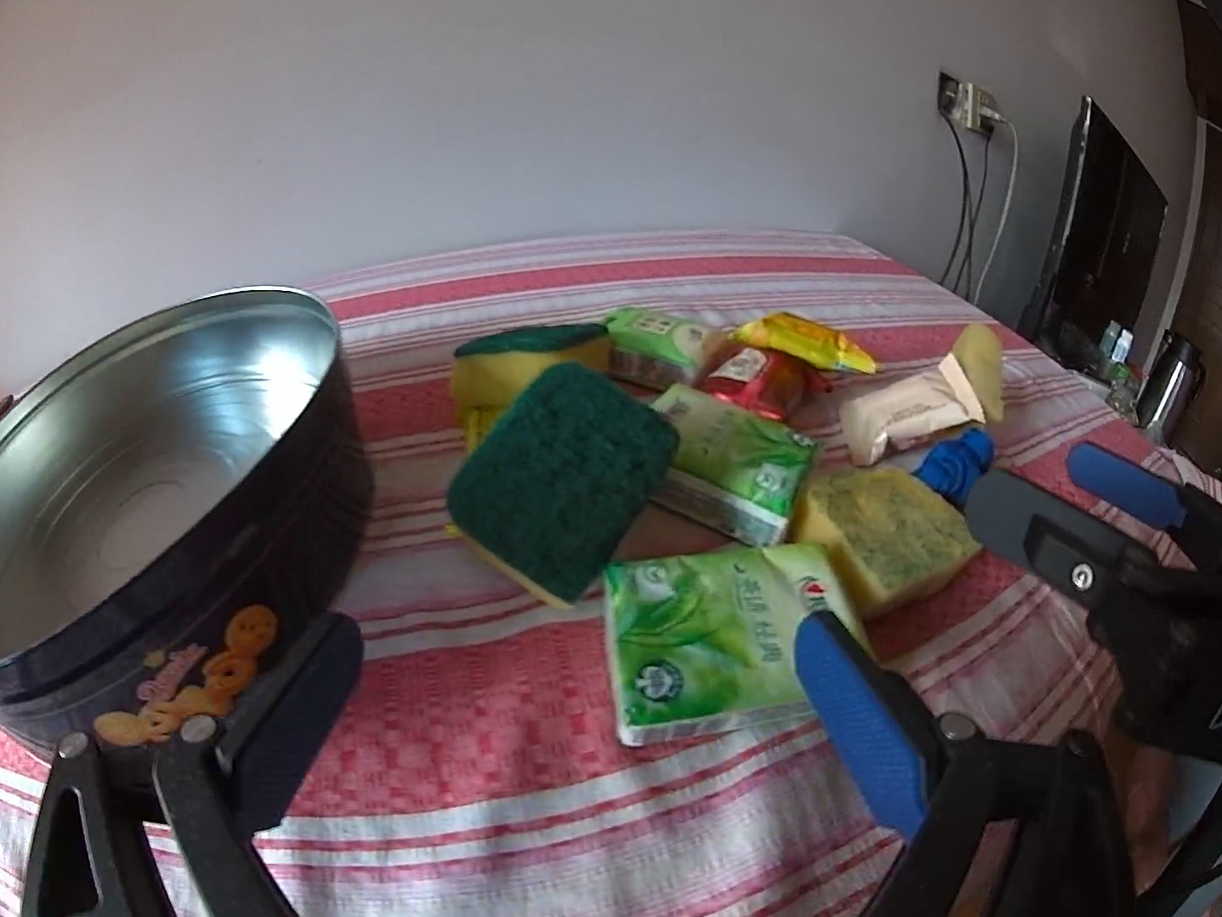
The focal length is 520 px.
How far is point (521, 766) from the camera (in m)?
0.124
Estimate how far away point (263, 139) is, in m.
0.342
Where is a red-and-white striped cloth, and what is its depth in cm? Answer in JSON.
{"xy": [471, 833], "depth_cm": 10.9}
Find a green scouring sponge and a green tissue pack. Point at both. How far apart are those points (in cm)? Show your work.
Green scouring sponge: at (571, 464), depth ≈ 15.4 cm
Green tissue pack: at (741, 468), depth ≈ 17.8 cm
Difference across the image ≈ 6.0 cm
Depth difference = 17.8 − 15.4 = 2.4 cm
Straight-line distance = √(difference across the image² + depth difference²) = √(6.0² + 2.4²) = 6.5 cm
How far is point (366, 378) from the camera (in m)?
0.283
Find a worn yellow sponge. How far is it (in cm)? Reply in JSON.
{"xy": [896, 541], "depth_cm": 15.4}
